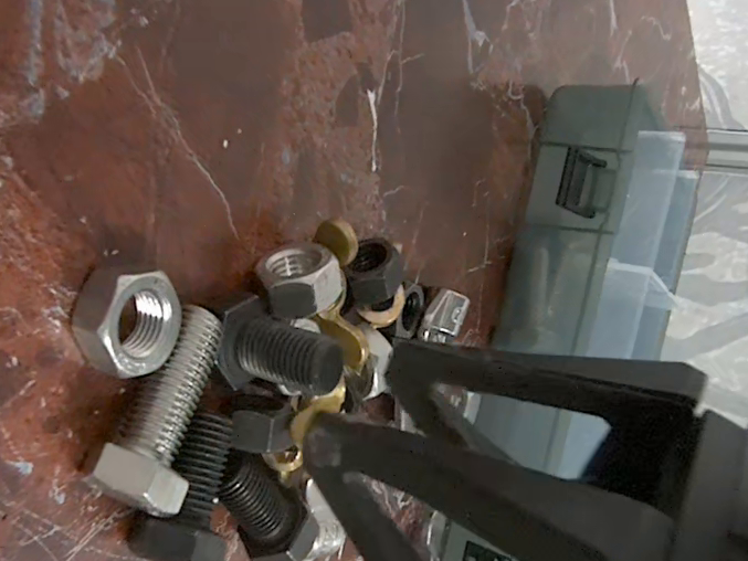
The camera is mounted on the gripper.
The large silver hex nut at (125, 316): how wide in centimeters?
2.6
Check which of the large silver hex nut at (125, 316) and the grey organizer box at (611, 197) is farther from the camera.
grey organizer box
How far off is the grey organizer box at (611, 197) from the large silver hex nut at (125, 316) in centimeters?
26.7
